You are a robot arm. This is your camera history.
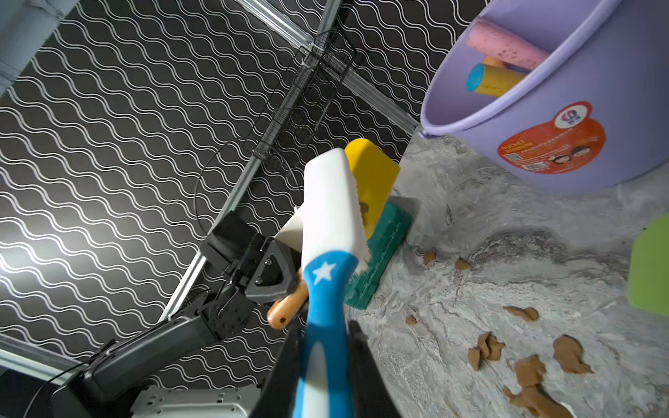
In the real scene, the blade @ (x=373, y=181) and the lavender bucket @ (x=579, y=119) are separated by 188 mm, point to point.
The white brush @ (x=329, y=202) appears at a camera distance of 140 mm.
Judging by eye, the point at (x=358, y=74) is 752 mm from the camera.
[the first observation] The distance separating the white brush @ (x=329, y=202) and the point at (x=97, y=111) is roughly 755 mm.
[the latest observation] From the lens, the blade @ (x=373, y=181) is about 208 mm away.
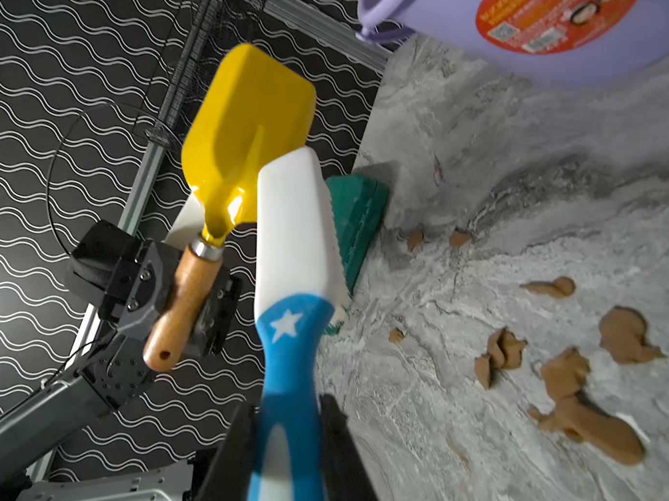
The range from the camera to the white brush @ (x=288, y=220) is 142 mm.
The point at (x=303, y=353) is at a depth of 102 mm.
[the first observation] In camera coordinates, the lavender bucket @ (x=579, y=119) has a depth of 205 mm.
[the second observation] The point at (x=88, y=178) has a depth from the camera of 557 mm.
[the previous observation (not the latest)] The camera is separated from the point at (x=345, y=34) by 649 mm.
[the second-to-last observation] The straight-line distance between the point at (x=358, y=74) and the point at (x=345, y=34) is 125 mm.
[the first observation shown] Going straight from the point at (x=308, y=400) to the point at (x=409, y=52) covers 719 mm.
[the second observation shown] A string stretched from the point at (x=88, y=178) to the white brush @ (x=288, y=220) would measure 624 mm.
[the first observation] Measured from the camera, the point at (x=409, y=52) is 604 mm away.
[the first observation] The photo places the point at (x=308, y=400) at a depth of 62 mm.
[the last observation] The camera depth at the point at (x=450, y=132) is 422 mm.
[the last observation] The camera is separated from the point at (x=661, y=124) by 231 mm.
